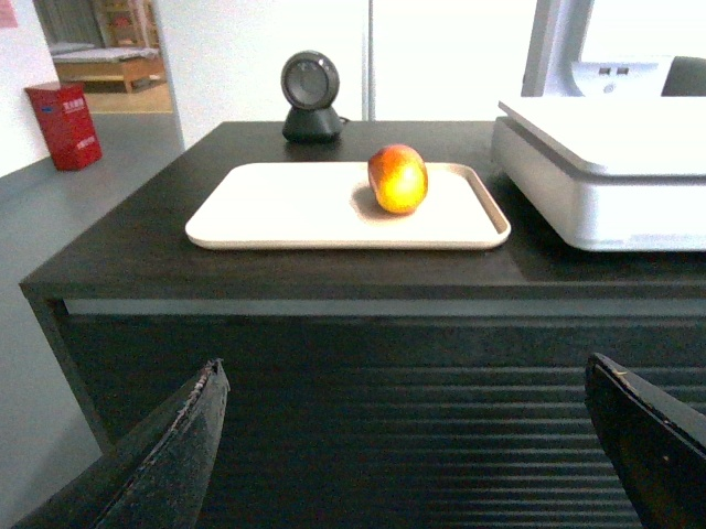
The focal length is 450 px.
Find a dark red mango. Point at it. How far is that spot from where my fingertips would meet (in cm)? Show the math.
Where the fingertips would meet: at (402, 374), depth ≈ 10.0 cm
Dark red mango: at (397, 180), depth ≈ 43.9 cm
Ahead = object depth - fingertip depth = 43.9 - 10.0 = 33.9 cm
Right of the fingertips ≈ 2.5 cm
Down from the fingertips ≈ -11.6 cm
Distance = √(ahead² + right² + down²) = √(33.9² + 2.5² + (-11.6)²) = 35.9 cm
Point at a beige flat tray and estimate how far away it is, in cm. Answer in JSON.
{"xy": [288, 211], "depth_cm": 47.9}
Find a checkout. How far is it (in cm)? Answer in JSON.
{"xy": [332, 277], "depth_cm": 36.5}
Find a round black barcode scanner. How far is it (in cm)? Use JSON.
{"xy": [310, 98], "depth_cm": 70.7}
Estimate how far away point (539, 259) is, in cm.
38.5
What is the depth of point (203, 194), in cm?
53.2
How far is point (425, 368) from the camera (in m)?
0.391
